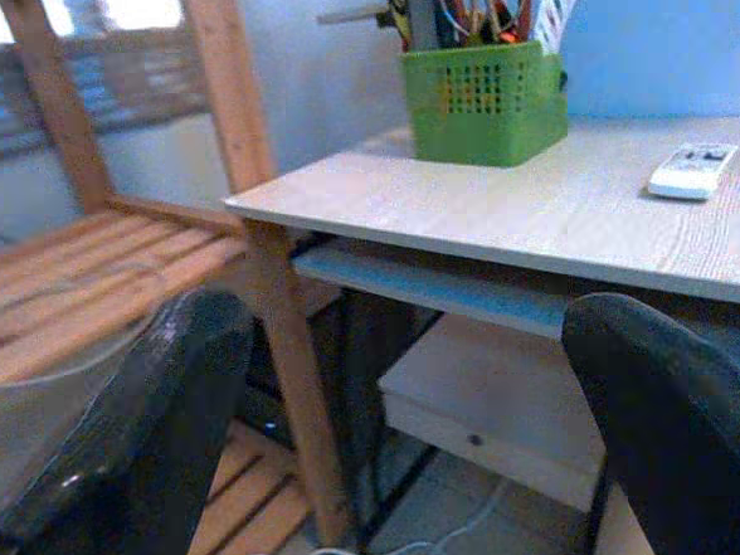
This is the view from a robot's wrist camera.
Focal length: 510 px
### Would you say pixel (x=551, y=105) lies more than 300 millimetres from where the camera is? Write 1 for yes and 0 for no.
1

### What's the depth to pixel (x=726, y=176) (millimeters)?
In camera coordinates, pixel (x=726, y=176) has a depth of 446 millimetres.

### What's the depth of pixel (x=86, y=209) in this frame (millimeters)?
In this image, the depth of pixel (x=86, y=209) is roughly 884 millimetres.

### Need depth of pixel (x=735, y=239) from the camera. (in millimeters)
Pixel (x=735, y=239) is at a depth of 343 millimetres.

### What's nearer the camera in this picture, pixel (x=201, y=10) or pixel (x=544, y=546)?
In this photo, of pixel (x=201, y=10) and pixel (x=544, y=546), the one closer to the camera is pixel (x=201, y=10).

### how far away is pixel (x=644, y=208) from the camera in this shot
(in millimeters)
The photo places pixel (x=644, y=208) at a depth of 408 millimetres.

### what's the real distance pixel (x=551, y=105) to pixel (x=735, y=239)
(in millimeters)
The real-world distance between pixel (x=551, y=105) and pixel (x=735, y=239) is approximately 297 millimetres.

